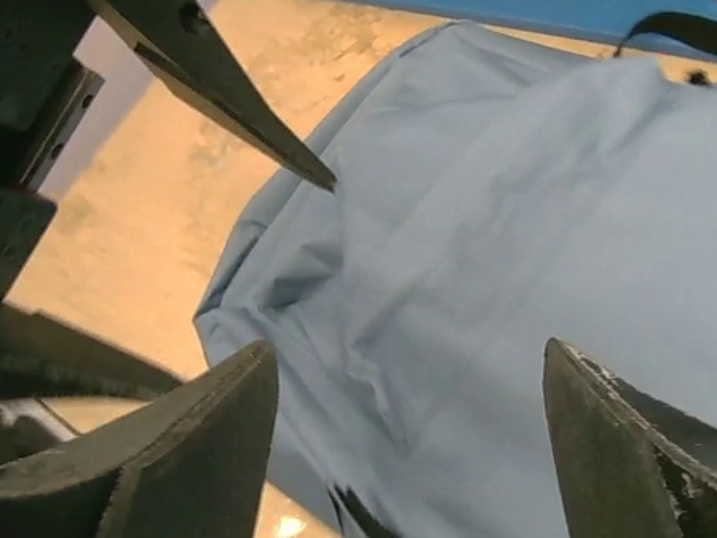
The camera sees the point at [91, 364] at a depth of 0.204 meters.
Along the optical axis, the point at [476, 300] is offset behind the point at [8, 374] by 0.112 meters.
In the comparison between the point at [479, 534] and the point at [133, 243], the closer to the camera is the point at [479, 534].
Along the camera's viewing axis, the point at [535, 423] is 0.265 meters out.
